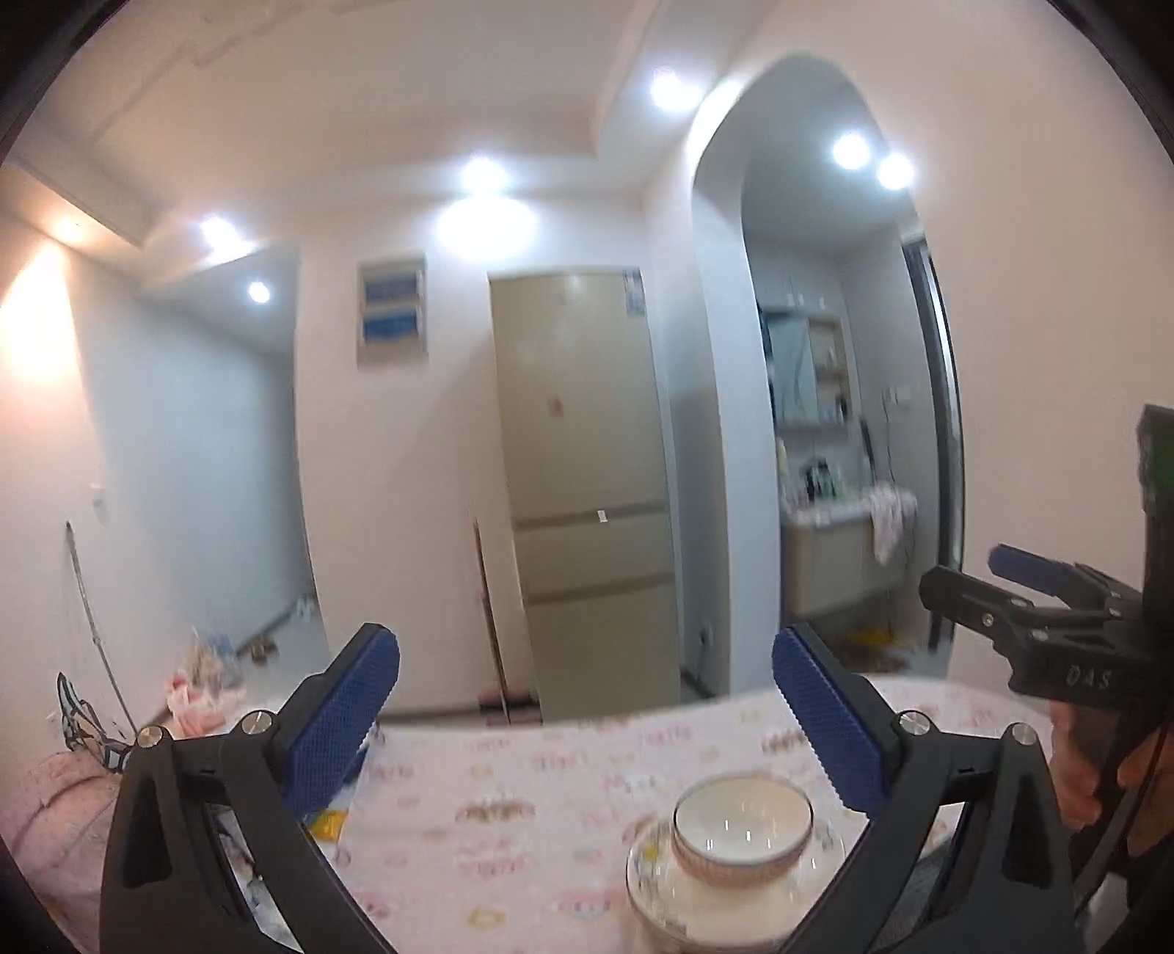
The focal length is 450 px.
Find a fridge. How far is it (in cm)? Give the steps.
Location: (572, 346)
Edges: (510, 502), (667, 486)
Size in pixels = √((667 - 510)² + (502 - 486)²) = 158 px
True size ≈ 51.0 cm
Depth = focal length · true size / size in pixels = 450 · 51.0 / 158 = 145.3 cm
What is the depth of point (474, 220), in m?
1.767
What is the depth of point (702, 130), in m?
1.252
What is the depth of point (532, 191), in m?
1.807
